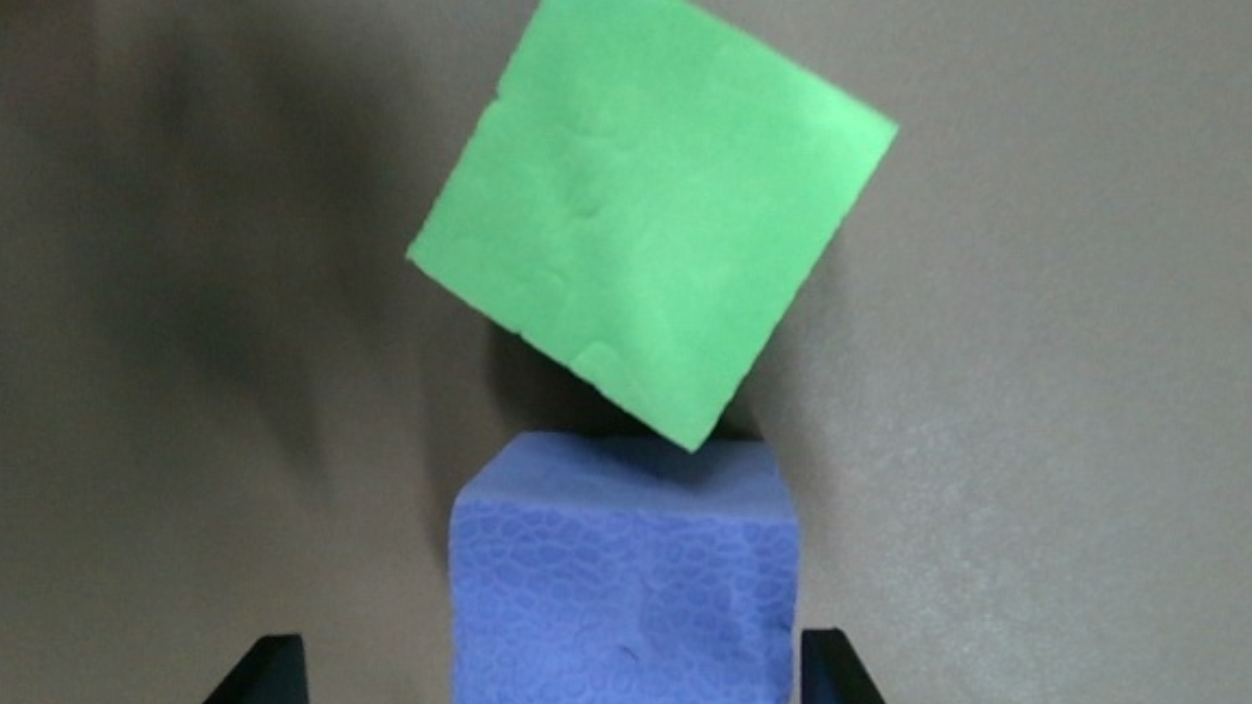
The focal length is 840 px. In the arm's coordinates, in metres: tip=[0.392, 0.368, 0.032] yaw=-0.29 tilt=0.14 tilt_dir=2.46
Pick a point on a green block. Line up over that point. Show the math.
Green block: at (650, 281)
Going straight down, the gripper lands at: (556, 644)
Error right in the picture ≈ 0.022 m
Error up in the picture ≈ 0.071 m
Picture right, in the arm's axes = (cos(yaw), sin(yaw)) = (cos(-0.29), sin(-0.29)) = (0.958, -0.286)
Picture up, in the arm's axes = (-sin(yaw), cos(yaw)) = (0.286, 0.958)
Move = error right * picture right + error up * picture up = 0.022 * (0.958, -0.286) + 0.071 * (0.286, 0.958) = (0.041, 0.062) m
New position = tip + move = (0.392, 0.368) + (0.041, 0.062) = (0.433, 0.430) m
Length of the move = sqrt(0.041^2 + 0.062^2) = 0.074 m
Lined up to begin with (within 0.02 m)? 0.074 >= 0.02, so no
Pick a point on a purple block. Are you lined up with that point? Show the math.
Purple block: at (629, 631)
Going straight down, the gripper lands at: (556, 644)
Error right in the picture ≈ 0.017 m
Error up in the picture ≈ 0.013 m
Picture right, in the arm's axes = (cos(yaw), sin(yaw)) = (cos(-0.29), sin(-0.29)) = (0.958, -0.286)
Picture up, in the arm's axes = (-sin(yaw), cos(yaw)) = (0.286, 0.958)
Move = error right * picture right + error up * picture up = 0.017 * (0.958, -0.286) + 0.013 * (0.286, 0.958) = (0.020, 0.008) m
New position = tip + move = (0.392, 0.368) + (0.020, 0.008) = (0.412, 0.376) m
Length of the move = sqrt(0.020^2 + 0.008^2) = 0.022 m
Lined up (within 0.02 m)? 0.022 >= 0.02, so no
